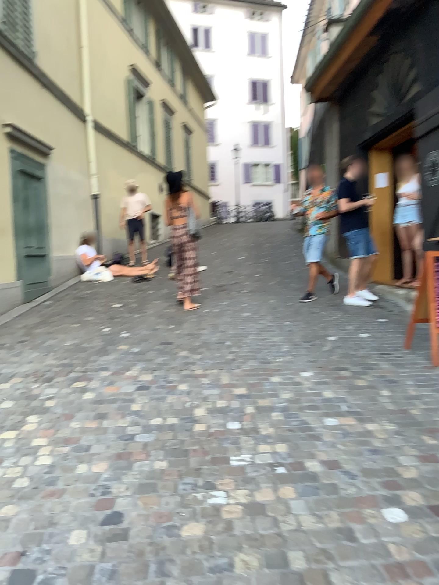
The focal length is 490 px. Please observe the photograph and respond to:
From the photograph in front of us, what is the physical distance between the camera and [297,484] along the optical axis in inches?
91.3

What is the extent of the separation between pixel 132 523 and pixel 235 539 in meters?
0.45

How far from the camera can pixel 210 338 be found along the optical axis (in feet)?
15.6

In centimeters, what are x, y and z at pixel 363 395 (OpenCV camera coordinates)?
(99, 74, 331)

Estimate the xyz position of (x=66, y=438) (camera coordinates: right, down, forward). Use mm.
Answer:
(-866, 869, 2766)

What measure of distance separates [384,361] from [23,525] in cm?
297

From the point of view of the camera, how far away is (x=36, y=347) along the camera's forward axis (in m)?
4.45

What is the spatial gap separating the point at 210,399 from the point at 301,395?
2.06ft

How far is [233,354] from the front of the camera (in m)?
4.28

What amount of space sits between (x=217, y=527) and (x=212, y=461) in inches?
19.8

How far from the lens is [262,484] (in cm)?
233

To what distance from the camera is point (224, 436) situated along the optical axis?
2791mm

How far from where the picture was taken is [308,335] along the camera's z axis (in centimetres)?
479

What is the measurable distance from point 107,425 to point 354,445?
144 centimetres

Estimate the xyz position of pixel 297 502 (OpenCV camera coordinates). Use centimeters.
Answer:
(35, 97, 219)

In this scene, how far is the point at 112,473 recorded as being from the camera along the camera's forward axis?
243 cm

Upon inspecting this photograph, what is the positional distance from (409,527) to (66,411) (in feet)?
6.85

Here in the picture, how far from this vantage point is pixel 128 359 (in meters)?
4.14
